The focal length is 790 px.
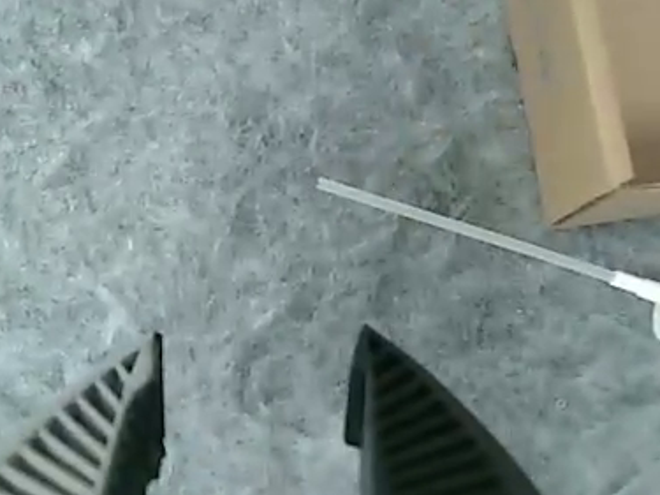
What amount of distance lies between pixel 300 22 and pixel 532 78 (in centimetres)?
6.8

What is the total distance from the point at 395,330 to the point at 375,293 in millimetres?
11

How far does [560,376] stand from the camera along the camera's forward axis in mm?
219

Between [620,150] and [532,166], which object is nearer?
[620,150]

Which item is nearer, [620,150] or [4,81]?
[620,150]

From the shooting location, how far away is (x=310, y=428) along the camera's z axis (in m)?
0.216

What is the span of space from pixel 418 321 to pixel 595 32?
85 mm

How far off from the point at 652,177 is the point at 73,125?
0.164 meters

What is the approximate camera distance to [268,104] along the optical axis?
232 millimetres

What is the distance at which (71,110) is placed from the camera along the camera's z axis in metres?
0.233

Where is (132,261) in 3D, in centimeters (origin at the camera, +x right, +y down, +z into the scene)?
(-5.7, 0.4, 22.4)

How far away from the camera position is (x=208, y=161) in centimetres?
22.9

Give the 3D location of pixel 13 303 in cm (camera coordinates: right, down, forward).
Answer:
(-9.2, 1.6, 22.3)

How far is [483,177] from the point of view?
8.93 inches

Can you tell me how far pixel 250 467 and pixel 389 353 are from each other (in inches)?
3.93

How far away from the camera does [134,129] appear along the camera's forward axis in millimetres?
231

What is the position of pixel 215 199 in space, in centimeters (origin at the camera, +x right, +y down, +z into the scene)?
(-3.3, -1.4, 22.7)

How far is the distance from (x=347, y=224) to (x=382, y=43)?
0.054m

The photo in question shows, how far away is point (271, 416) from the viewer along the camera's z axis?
0.711ft

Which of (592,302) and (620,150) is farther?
(592,302)

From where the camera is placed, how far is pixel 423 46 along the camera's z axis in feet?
0.765
